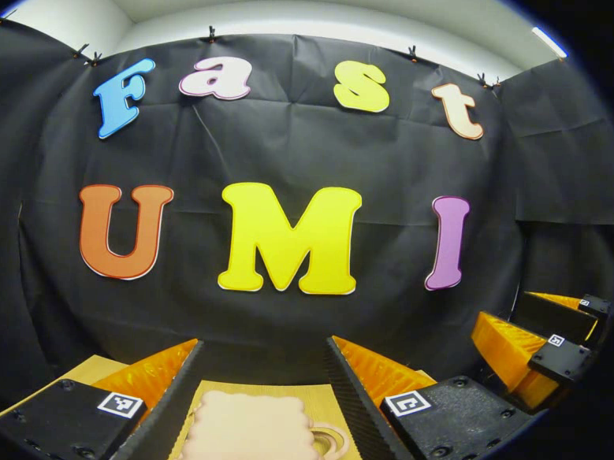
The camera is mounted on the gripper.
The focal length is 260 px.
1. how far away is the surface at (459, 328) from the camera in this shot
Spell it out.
twenty-seven inches
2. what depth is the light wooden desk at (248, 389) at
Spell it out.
twenty-one inches
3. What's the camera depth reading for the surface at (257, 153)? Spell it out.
twenty-four inches
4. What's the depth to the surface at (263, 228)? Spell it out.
twenty-three inches
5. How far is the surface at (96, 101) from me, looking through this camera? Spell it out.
twenty inches
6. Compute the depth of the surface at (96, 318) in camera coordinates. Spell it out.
nineteen inches
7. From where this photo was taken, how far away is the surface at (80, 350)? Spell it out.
eighteen inches
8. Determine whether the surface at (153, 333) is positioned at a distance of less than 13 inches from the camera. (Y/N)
N
